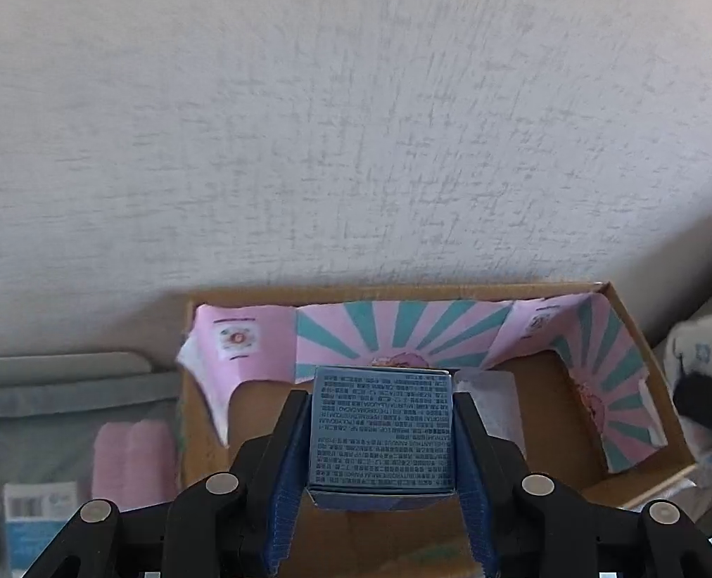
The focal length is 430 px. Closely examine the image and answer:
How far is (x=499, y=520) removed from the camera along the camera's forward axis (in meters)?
0.07

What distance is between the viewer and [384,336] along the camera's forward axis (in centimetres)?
29.4

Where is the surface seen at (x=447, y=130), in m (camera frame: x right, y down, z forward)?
(0.046, -0.082, 0.209)

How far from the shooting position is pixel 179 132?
0.575 feet

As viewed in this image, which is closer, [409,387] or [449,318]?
[409,387]

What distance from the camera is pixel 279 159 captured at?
0.662 feet

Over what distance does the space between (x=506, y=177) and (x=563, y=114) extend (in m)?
0.05

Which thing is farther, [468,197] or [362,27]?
[468,197]

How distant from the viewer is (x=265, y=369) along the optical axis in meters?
0.29

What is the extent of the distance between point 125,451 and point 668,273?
20.15 inches

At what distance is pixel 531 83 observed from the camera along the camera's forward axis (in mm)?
194

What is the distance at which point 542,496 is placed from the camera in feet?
0.24

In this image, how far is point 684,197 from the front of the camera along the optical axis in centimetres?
28.9

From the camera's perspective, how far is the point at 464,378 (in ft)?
1.08

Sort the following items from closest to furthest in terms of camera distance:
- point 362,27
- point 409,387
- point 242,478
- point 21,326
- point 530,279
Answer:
point 242,478
point 409,387
point 362,27
point 21,326
point 530,279

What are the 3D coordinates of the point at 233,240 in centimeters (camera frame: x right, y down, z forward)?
(-6.8, -2.7, 23.2)

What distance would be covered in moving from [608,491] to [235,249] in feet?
1.00

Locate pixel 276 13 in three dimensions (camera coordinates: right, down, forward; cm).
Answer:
(-3.2, -10.9, 14.5)

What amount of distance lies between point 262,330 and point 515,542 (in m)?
0.22

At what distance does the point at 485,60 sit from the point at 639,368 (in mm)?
238

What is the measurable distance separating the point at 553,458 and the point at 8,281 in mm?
407

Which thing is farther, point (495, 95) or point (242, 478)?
point (495, 95)

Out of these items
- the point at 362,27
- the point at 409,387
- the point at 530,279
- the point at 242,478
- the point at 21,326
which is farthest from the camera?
the point at 530,279
